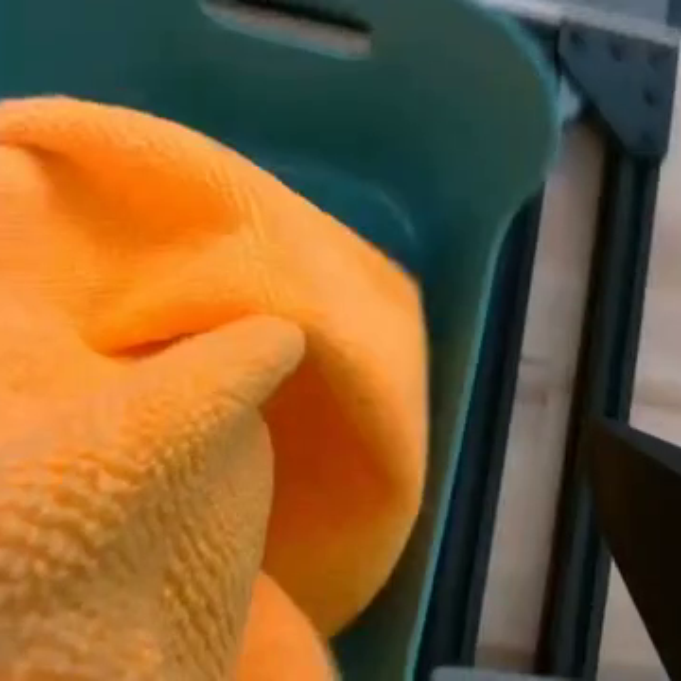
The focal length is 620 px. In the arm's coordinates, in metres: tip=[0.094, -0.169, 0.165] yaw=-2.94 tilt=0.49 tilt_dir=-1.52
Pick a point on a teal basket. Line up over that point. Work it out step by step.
Teal basket: at (381, 97)
Spot straight below the gripper: (362, 431)
Gap right in the picture ~ 0.002 m
Gap up in the picture ~ 0.126 m
Picture right, in the arm's axes = (cos(yaw), sin(yaw)) = (cos(-2.94), sin(-2.94)) = (-0.980, -0.200)
Picture up, in the arm's axes = (-sin(yaw), cos(yaw)) = (0.200, -0.980)
Move = gap right * picture right + gap up * picture up = 0.002 * (-0.980, -0.200) + 0.126 * (0.200, -0.980) = (0.023, -0.124) m
Target = tip + move = (0.094, -0.169) + (0.023, -0.124) = (0.117, -0.293) m
Length of the move = sqrt(0.023**2 + (-0.124)**2) = 0.126 m
Already lined up (within 0.02 m)? 0.126 >= 0.02, so no
